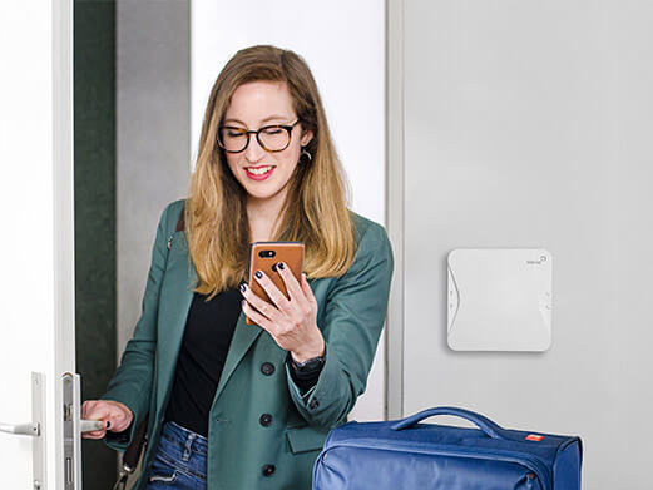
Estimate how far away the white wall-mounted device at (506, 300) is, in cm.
145.0
